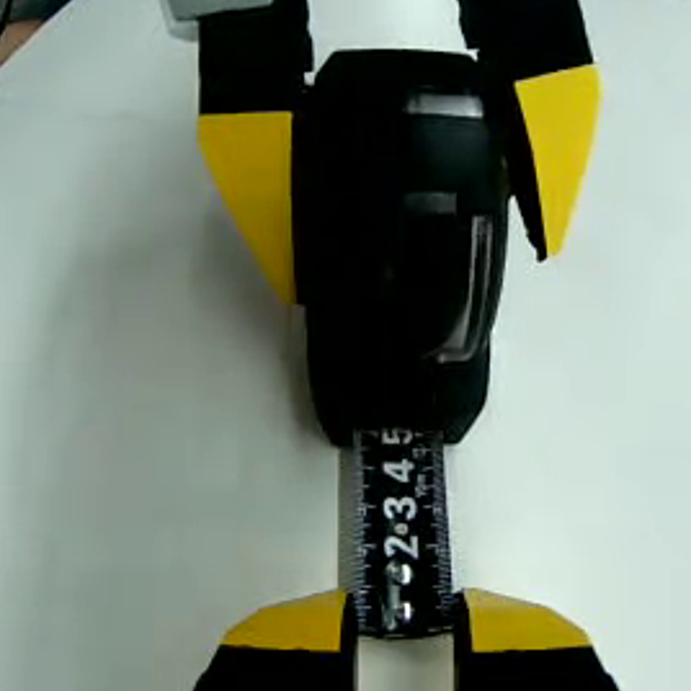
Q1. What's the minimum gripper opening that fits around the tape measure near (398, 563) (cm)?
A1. about 2.3 centimetres

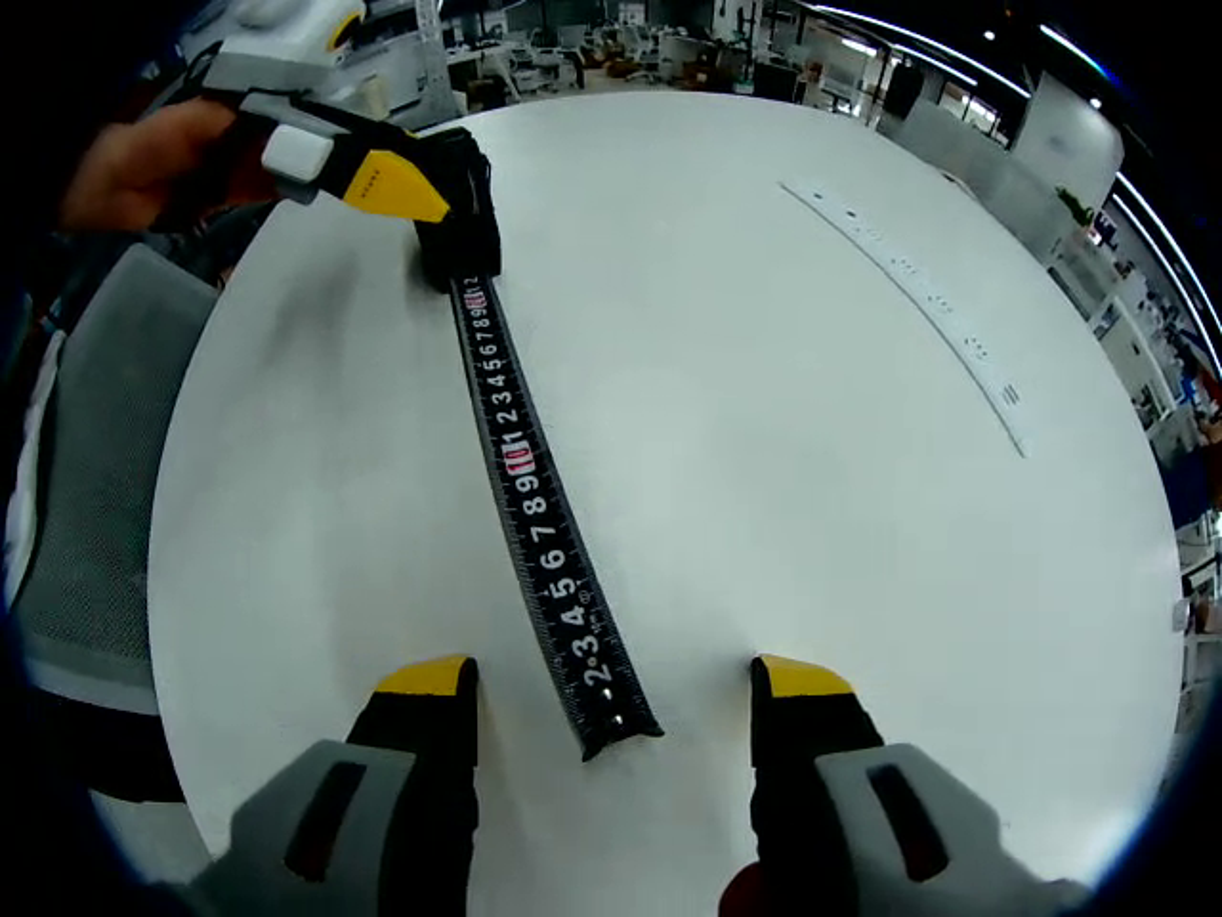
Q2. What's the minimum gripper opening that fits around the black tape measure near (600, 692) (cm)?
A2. about 2.3 centimetres

